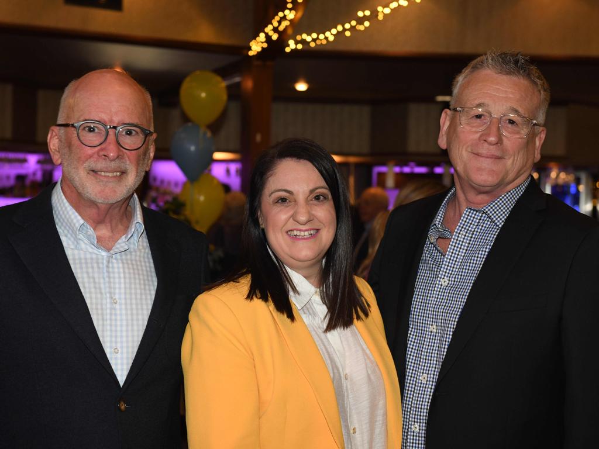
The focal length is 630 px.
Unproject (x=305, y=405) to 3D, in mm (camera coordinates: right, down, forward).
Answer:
(18, 529, 1850)

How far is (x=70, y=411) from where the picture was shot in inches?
76.0

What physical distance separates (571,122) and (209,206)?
7895mm

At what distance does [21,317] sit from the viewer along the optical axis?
1.92m

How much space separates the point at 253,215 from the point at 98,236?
534 mm

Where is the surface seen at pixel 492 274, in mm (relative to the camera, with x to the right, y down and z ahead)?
(641, 166, 2100)

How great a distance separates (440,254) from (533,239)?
347mm

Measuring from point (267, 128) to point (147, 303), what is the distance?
18.9 feet

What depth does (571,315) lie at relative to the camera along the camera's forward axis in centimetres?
196

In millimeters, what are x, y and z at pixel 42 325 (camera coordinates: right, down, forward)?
(-782, 309, 1925)

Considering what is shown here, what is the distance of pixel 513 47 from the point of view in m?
7.57

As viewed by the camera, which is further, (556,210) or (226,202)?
(226,202)

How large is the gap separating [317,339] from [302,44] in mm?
5771

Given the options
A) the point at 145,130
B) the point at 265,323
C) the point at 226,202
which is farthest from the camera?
the point at 226,202

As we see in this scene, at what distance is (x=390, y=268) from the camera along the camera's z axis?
2.51 metres

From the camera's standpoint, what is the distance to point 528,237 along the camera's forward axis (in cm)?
211

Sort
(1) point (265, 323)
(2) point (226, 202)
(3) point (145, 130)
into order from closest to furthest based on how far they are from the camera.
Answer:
(1) point (265, 323)
(3) point (145, 130)
(2) point (226, 202)

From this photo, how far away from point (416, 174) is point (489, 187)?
9604 millimetres

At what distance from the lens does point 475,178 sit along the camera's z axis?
2.19m

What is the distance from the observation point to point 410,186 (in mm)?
4047

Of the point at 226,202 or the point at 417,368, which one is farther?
the point at 226,202

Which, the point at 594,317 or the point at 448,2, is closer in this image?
the point at 594,317

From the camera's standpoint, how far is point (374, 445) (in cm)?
203
